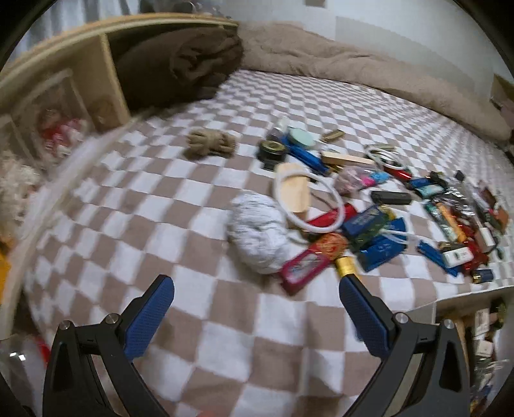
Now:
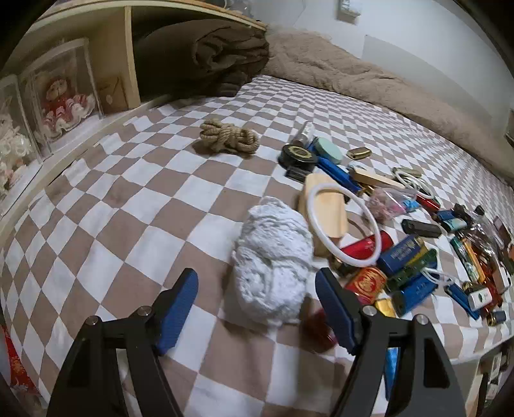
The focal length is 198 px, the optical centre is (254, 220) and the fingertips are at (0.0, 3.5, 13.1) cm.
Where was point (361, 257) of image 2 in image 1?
[323, 225]
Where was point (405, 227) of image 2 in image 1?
[373, 198]
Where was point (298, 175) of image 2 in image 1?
[272, 166]
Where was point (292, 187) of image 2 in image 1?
[267, 177]
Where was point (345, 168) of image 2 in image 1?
[317, 152]
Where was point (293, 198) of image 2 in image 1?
[267, 185]
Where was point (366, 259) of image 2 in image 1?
[327, 227]
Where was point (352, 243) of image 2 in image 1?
[319, 215]
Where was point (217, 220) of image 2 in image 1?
[211, 211]
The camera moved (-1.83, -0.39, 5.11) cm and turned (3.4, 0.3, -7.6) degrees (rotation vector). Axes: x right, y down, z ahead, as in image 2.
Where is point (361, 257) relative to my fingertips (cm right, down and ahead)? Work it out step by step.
Match in image 1: (323, 225)
Lens distortion: too large to triangulate
Depth by eye: about 14.5 cm
Right of the camera: about 8.8 cm
Down from the camera: about 3.1 cm
Offset = (right, down, depth) - fingertips = (8.8, 3.1, 14.5) - (0.0, 3.5, 13.1) = (8.8, -0.4, 1.4) cm
Between the fingers? no
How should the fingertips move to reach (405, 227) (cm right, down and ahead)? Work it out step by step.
Match in image 1: (373, 198)
Lens distortion: too large to triangulate
Depth by eye: about 18.8 cm
Right of the camera: about 18.2 cm
Down from the camera: about 0.9 cm
Offset = (right, down, depth) - fingertips = (18.2, 0.9, 18.8) - (0.0, 3.5, 13.1) = (18.2, -2.6, 5.7) cm
Between the fingers? no
